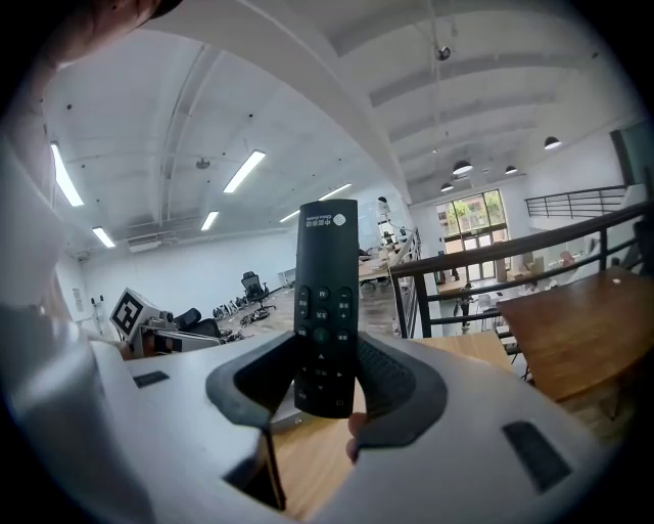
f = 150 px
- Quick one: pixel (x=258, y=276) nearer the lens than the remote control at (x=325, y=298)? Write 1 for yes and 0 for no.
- 0
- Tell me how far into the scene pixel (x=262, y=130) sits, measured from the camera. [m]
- ~2.23m
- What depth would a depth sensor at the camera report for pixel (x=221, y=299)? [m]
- ~4.66m
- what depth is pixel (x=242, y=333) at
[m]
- ~3.00m
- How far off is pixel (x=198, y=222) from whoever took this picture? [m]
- ~4.26m
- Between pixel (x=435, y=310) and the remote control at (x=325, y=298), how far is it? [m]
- ~2.18m
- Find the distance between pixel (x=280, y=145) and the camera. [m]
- ~2.86m
